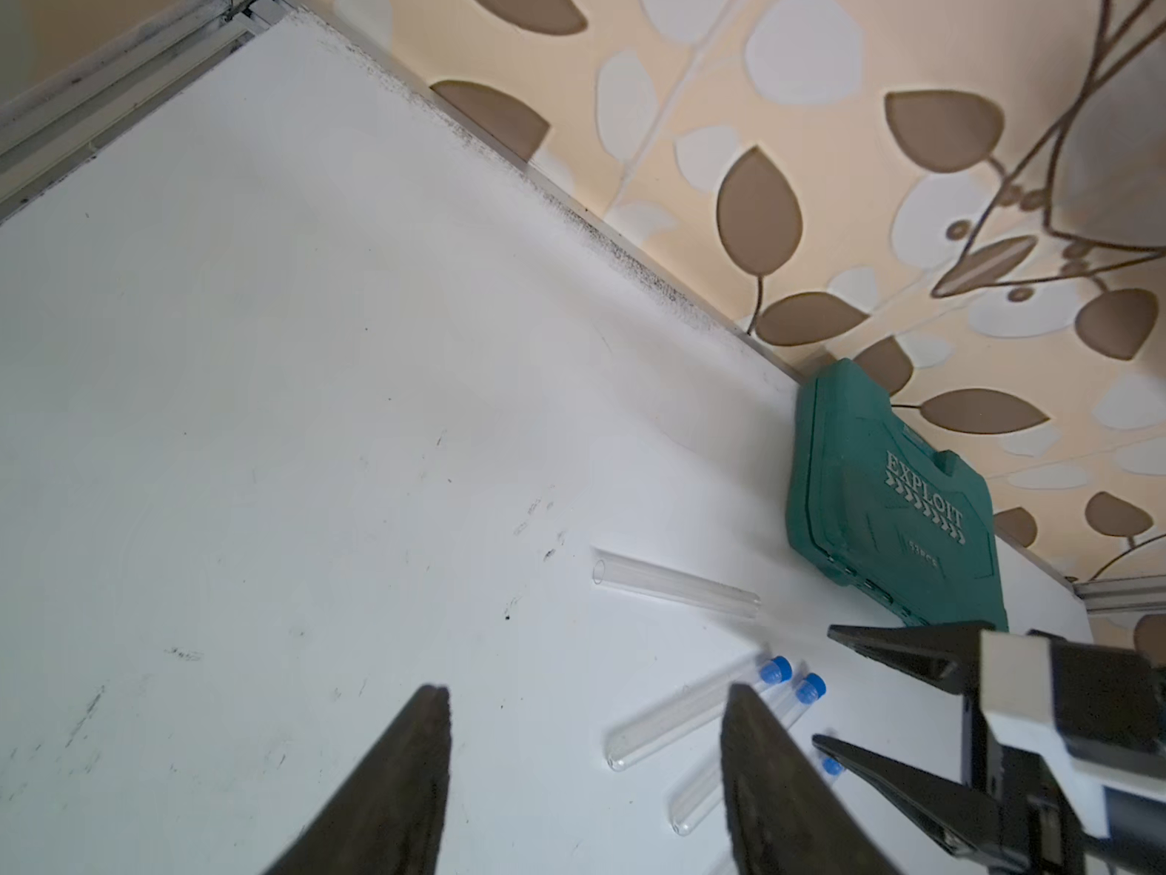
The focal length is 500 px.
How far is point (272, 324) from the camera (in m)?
0.28
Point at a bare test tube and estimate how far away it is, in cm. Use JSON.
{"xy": [625, 573], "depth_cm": 34.0}
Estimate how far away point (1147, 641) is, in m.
0.68
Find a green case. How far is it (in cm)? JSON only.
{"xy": [888, 506], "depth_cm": 43.1}
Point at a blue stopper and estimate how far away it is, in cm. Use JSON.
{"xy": [813, 687], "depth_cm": 37.4}
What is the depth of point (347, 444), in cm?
27.9
